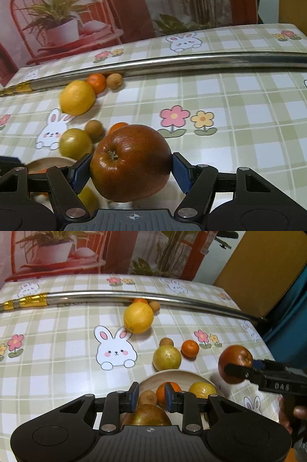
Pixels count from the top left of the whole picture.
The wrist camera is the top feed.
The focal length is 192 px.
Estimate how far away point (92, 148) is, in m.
0.253
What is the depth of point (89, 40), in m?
0.685
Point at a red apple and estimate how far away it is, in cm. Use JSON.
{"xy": [130, 163], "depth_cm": 11.5}
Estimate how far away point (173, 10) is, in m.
0.569
